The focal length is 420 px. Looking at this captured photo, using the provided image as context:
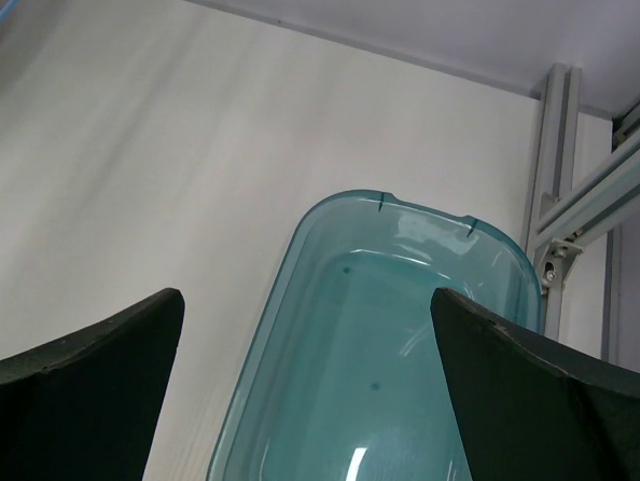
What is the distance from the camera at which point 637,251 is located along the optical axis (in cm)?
51.5

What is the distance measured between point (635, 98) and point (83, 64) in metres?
0.817

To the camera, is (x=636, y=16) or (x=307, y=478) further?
(x=636, y=16)

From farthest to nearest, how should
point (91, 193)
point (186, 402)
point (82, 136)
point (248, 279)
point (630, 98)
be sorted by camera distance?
point (630, 98)
point (82, 136)
point (91, 193)
point (248, 279)
point (186, 402)

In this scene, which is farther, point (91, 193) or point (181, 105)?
point (181, 105)

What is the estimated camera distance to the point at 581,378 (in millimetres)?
74

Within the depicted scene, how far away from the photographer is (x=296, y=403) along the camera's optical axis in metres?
0.436

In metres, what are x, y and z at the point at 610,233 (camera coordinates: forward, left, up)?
(0.545, -0.377, 0.009)

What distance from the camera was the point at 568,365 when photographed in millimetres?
82

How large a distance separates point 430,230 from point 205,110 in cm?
35.5

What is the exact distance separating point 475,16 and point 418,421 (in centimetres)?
54.0

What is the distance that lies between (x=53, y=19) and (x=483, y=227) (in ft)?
2.326

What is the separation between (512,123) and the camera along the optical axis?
61.0 centimetres

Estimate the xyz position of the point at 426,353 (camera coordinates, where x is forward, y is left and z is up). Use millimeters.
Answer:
(466, -117, -124)

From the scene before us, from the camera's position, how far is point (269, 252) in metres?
0.507

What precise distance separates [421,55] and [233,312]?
0.495 meters

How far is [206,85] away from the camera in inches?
24.05

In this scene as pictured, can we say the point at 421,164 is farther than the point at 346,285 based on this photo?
Yes

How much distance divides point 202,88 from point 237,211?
212 mm

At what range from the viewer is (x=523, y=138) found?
599 mm

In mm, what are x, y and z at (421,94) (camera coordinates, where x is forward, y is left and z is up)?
(625, -151, 216)

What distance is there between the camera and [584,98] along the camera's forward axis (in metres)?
0.640

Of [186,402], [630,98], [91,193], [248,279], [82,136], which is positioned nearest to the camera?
[186,402]
